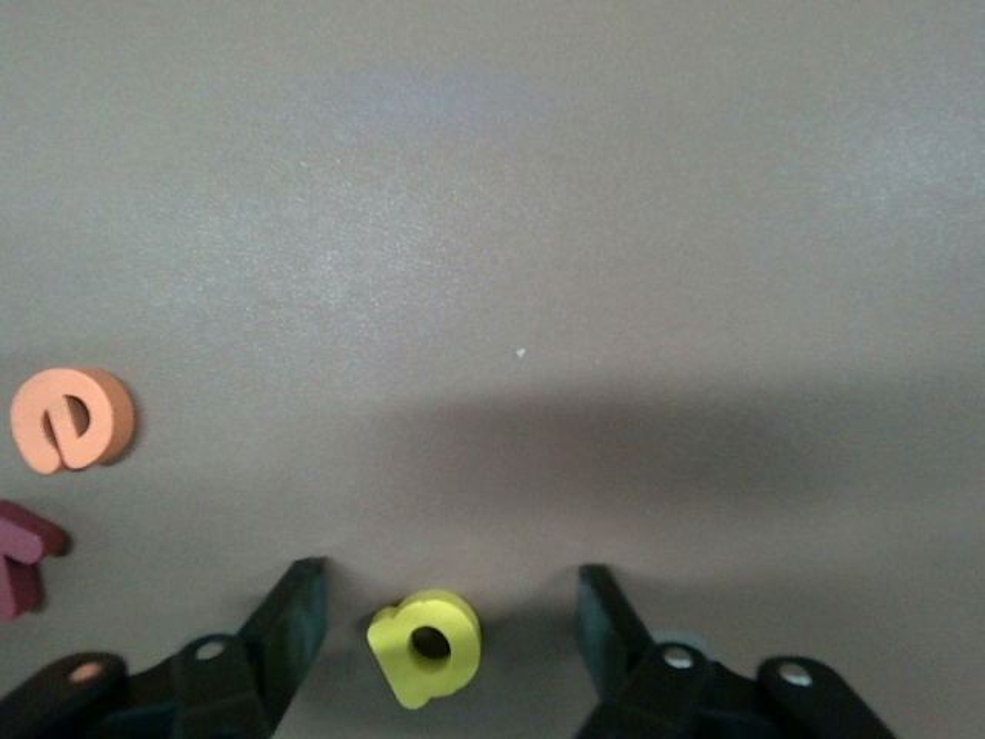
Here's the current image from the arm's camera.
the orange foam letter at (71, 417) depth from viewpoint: 0.143 m
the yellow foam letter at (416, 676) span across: 0.026 m
